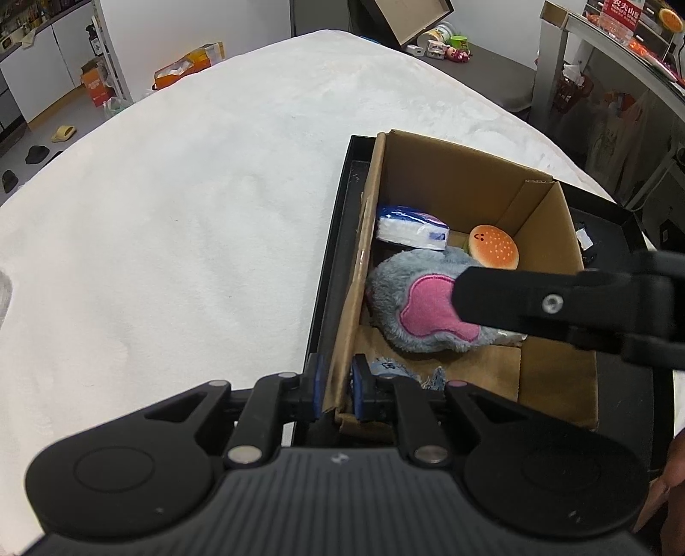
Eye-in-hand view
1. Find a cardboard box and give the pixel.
552,240
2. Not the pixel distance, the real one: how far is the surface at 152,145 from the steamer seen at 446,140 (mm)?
No steamer visible
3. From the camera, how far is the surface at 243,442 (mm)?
63 mm
